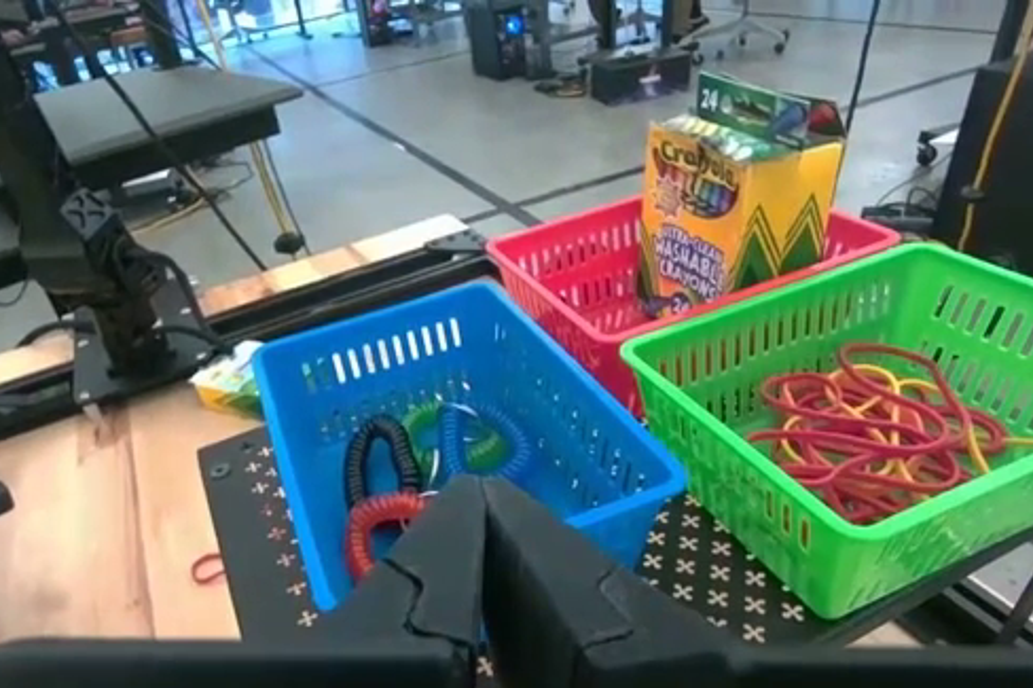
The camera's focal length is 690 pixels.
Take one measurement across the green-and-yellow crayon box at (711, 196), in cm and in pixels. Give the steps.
Physical size: about 8.2 cm
Opposite edges: (643, 191), (831, 206)
Size in pixels = sqrt((831 - 643)^2 + (206 - 191)^2) = 189 px
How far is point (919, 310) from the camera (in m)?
0.29
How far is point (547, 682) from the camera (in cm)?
7.1
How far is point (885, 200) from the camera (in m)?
2.56
